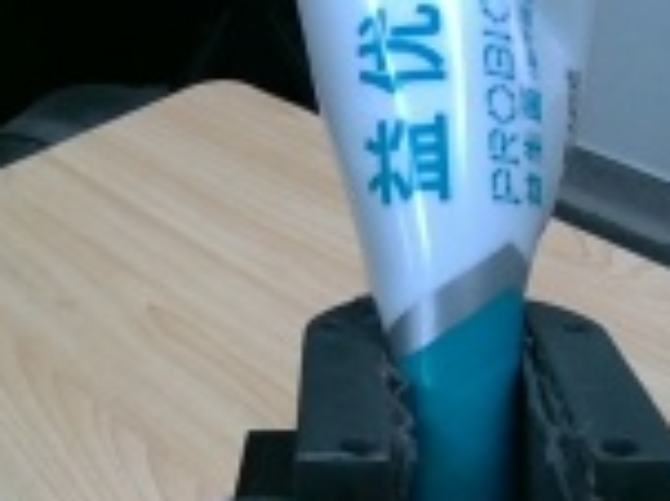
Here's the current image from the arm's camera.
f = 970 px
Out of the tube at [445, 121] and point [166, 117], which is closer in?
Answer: The tube at [445, 121]
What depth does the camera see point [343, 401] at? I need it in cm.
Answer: Approx. 8.3 cm
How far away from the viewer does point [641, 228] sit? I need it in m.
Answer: Approx. 1.577 m
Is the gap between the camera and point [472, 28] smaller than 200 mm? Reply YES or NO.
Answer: YES
